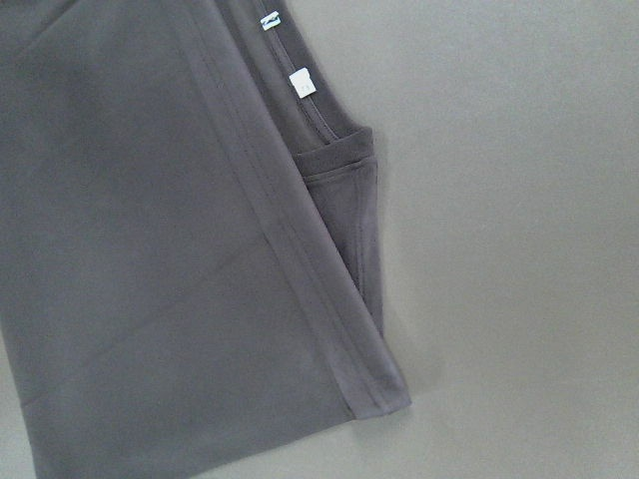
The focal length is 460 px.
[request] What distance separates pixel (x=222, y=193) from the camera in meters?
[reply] 0.329
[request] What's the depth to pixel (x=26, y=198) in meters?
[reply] 0.397
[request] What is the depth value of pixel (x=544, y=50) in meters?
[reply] 0.267
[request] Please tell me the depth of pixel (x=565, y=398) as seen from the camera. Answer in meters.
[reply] 0.253
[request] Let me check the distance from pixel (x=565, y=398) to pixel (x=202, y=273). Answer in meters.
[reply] 0.242
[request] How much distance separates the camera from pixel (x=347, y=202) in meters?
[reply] 0.299
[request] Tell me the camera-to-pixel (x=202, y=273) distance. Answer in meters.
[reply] 0.332
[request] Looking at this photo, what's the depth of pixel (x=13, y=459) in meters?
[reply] 0.380
